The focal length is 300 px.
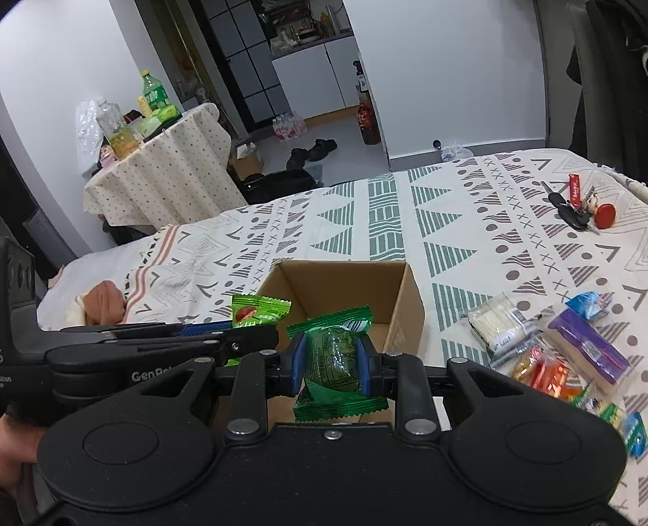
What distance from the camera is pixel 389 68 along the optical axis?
3.892ft

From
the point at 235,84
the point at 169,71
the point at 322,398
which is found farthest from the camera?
the point at 235,84

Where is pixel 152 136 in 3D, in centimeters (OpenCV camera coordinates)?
(-55.7, -40.0, 74.9)

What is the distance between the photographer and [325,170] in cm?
181.4

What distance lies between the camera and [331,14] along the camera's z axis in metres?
2.151

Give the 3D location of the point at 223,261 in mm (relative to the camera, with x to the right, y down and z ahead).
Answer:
(-225, -9, 598)

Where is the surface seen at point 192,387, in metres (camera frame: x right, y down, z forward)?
(-0.037, 0.032, 0.070)

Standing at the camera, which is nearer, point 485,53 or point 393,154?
point 485,53

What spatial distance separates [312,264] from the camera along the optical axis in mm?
328

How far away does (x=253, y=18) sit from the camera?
223.0cm

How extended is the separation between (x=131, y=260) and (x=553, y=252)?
99.4 cm

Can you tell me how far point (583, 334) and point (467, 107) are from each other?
1.416 m

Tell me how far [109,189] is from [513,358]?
42.77 inches

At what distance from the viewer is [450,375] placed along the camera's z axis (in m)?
0.084

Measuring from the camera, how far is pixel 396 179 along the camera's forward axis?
589mm

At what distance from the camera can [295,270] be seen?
0.346m

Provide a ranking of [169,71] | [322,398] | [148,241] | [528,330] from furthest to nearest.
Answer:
[169,71] → [148,241] → [528,330] → [322,398]

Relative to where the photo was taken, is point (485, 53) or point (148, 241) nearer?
point (148, 241)

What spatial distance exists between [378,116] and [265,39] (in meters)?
2.059

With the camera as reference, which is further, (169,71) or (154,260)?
(169,71)

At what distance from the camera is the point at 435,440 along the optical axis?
52 mm

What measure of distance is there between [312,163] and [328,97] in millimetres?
949

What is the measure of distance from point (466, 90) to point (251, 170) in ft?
4.948
